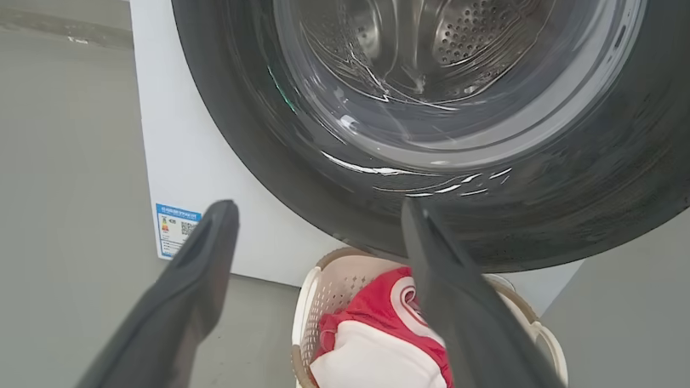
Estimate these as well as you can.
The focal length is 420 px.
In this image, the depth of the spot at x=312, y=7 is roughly 41.6 cm.
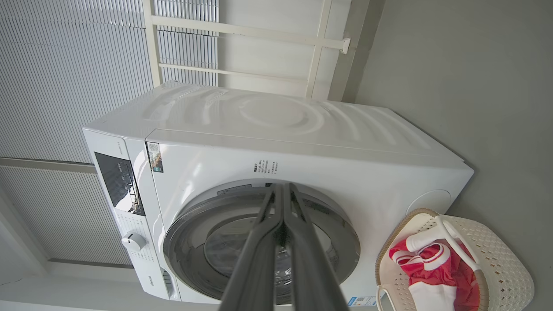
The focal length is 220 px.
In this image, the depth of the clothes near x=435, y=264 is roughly 42.7 cm.
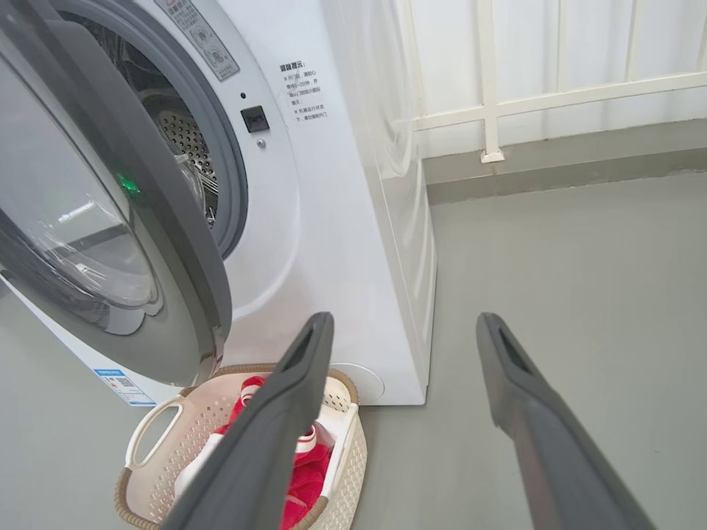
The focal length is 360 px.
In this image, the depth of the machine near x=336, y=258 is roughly 42.0 cm.
